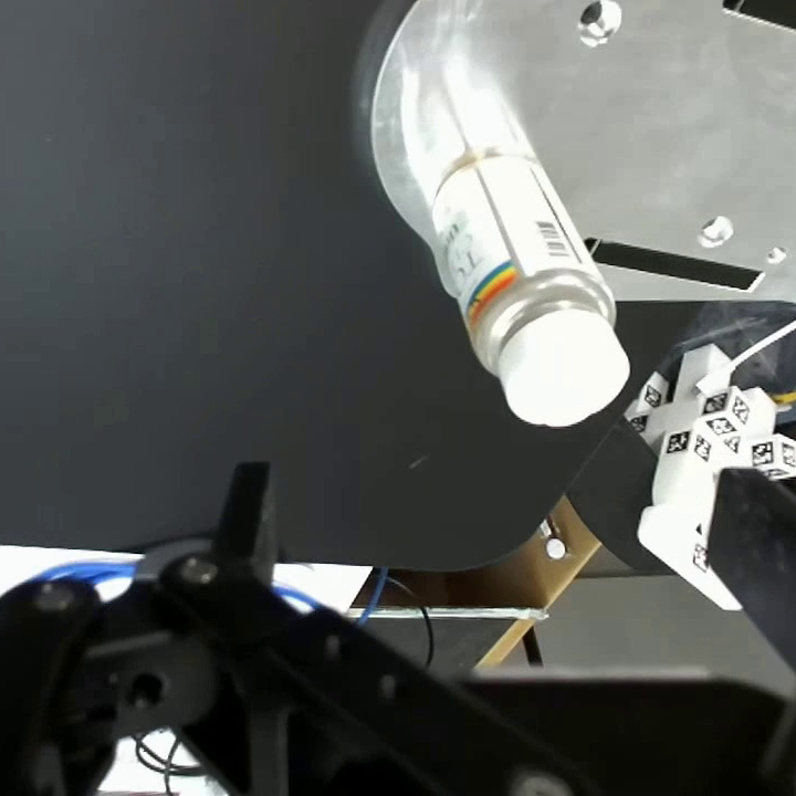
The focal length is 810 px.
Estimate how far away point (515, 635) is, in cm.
122.5
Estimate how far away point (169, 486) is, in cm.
48.0
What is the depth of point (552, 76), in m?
0.30
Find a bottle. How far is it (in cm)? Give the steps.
Pixel: (521, 278)
Edges: (464, 321), (588, 253)
Span in the image = √((588 - 464)² + (321 - 253)²) = 141 px
Real span ≈ 4.8 cm
Depth = focal length × real span / span in the image = 810 × 4.8 / 141 = 27.6 cm
